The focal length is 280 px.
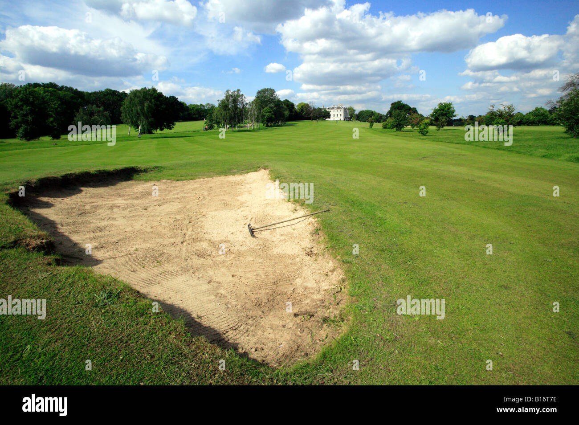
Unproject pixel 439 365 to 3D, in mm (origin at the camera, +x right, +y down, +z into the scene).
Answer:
(2609, 2663, 4844)

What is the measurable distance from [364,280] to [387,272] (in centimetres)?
74

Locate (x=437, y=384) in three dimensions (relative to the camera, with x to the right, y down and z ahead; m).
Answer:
(2.40, 2.79, 4.52)

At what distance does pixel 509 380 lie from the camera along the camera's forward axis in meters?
4.58

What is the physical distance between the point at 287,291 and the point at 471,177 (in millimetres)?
17551

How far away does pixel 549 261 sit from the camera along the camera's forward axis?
8227 mm

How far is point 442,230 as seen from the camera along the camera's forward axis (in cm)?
1022

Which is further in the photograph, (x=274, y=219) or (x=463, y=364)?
(x=274, y=219)

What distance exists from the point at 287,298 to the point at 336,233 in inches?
128

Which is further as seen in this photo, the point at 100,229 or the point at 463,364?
the point at 100,229

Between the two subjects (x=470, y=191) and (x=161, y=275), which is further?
(x=470, y=191)

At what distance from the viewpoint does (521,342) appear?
5.32m

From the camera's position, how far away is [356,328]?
5.89 meters

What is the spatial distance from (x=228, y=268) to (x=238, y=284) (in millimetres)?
996

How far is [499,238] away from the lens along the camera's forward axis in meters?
9.70

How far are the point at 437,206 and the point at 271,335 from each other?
10181 millimetres

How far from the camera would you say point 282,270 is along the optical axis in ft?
29.7

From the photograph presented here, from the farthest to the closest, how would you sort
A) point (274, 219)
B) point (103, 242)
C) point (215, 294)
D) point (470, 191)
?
point (470, 191) > point (274, 219) > point (103, 242) > point (215, 294)

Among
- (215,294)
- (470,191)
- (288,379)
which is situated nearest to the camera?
(288,379)

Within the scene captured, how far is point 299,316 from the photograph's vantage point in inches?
273

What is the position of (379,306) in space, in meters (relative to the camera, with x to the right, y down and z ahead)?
(2.08, 2.18, 6.46)

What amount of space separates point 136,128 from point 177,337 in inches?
2865
